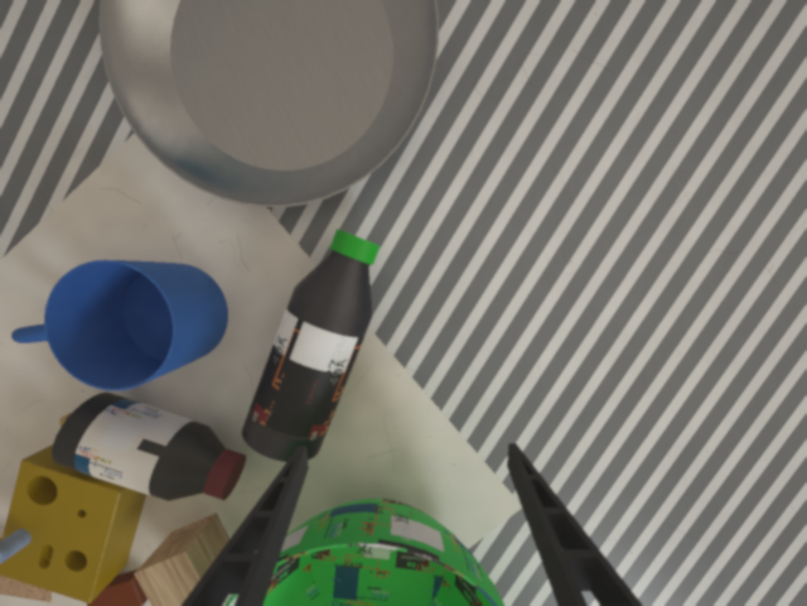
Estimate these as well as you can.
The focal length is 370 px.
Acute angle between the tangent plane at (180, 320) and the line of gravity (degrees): 1 deg
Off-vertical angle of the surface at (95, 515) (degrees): 90 deg
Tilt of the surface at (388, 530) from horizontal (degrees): 83 deg
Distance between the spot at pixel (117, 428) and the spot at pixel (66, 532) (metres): 0.091 meters
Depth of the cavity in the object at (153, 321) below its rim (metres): 0.056 meters
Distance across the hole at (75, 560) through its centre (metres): 0.016 meters
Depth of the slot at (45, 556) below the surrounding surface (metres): 0.006 meters
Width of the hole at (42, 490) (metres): 0.021 meters
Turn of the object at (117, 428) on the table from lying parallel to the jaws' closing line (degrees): 20 deg
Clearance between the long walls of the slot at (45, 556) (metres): 0.008 meters
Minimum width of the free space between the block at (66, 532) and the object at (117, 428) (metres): 0.005 meters
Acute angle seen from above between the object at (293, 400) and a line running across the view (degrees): 68 deg
